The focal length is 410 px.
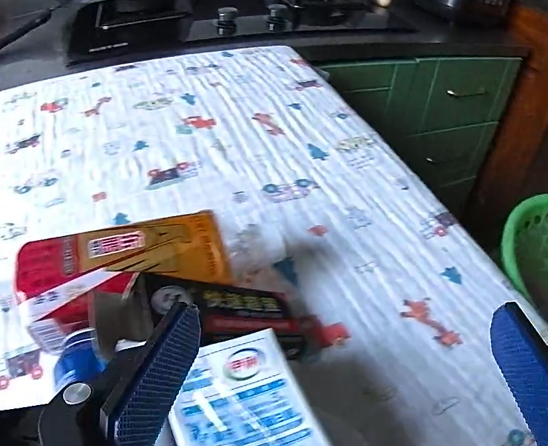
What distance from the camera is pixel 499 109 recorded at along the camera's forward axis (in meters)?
0.995

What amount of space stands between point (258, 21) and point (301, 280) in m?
0.632

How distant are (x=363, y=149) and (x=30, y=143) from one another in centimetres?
37.8

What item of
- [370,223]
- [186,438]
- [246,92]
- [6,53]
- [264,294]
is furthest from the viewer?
[6,53]

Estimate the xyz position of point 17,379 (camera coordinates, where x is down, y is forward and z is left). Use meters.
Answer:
(0.106, 0.226, 0.178)

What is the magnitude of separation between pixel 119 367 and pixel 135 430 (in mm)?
15

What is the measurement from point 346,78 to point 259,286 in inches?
22.68

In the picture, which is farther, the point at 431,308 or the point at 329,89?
the point at 329,89

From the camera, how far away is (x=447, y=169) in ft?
3.560

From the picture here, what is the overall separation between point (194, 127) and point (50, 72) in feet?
1.110

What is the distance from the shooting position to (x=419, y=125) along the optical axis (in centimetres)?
92.3

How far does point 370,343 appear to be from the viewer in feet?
0.866

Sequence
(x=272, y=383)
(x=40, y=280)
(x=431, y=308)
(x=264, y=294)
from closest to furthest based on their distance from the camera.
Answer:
(x=272, y=383) < (x=40, y=280) < (x=264, y=294) < (x=431, y=308)

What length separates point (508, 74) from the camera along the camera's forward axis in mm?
912

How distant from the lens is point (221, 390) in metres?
0.178

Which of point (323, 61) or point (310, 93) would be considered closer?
point (310, 93)

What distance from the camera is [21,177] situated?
369mm

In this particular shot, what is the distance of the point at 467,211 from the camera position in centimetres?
130.6

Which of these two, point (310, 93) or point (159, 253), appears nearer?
point (159, 253)

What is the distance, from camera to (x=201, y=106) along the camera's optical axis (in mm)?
472

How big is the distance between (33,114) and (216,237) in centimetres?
37.7

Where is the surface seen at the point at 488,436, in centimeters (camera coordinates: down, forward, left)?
(13.9, 20.9, -12.8)

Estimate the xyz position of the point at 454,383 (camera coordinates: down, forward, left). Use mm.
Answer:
(108, 240, -115)
